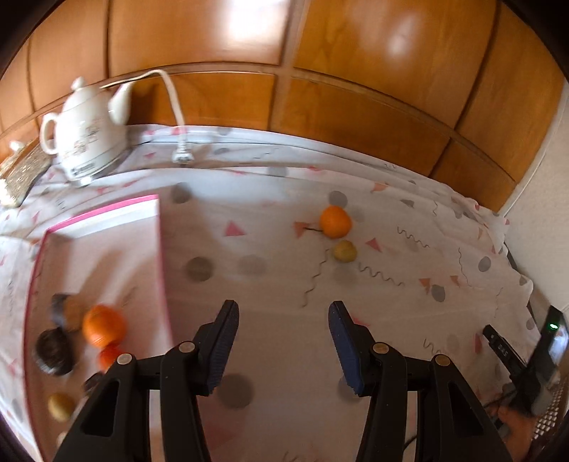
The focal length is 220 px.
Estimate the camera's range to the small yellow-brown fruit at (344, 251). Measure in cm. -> 23.6
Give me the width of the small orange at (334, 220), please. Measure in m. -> 0.038
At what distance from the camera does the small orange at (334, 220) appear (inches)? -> 9.8
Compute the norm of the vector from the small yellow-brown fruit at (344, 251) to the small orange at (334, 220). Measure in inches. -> 1.5
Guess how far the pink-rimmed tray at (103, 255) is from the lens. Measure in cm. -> 18.4
